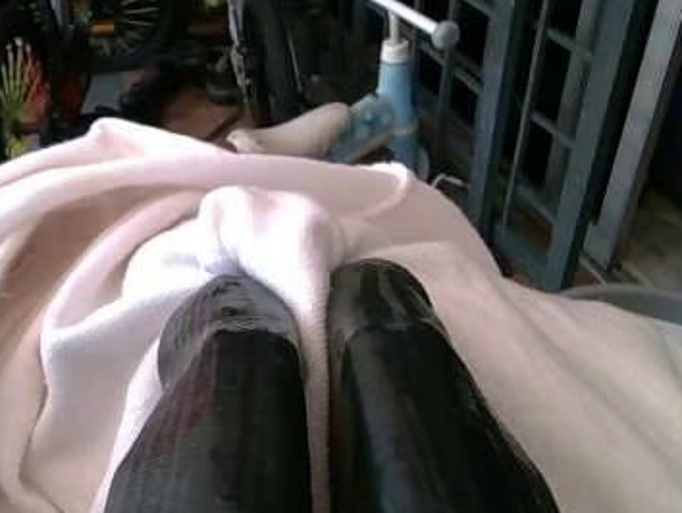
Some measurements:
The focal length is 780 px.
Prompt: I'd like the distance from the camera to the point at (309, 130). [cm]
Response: It's about 122.8 centimetres away.

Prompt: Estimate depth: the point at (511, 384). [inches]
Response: Looks like 4.3 inches.

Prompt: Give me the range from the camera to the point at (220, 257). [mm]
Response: 93 millimetres.

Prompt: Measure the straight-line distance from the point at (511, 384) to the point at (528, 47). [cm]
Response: 116.8 centimetres or so.

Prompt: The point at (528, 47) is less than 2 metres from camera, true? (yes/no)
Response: yes

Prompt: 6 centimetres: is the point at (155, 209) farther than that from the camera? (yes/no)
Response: yes

